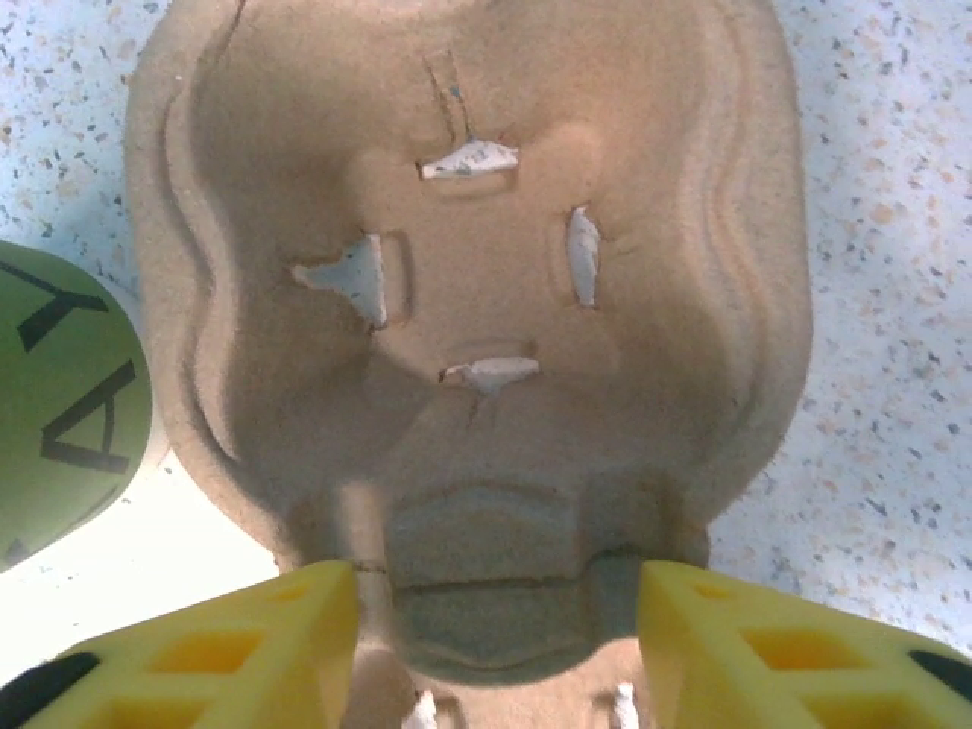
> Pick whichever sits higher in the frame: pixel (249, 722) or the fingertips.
the fingertips
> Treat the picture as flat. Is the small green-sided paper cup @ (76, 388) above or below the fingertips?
above
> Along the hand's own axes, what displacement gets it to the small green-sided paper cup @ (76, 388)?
0.076 metres left; 0.022 metres up; 0.026 metres forward
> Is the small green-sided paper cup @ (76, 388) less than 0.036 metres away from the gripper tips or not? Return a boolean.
false
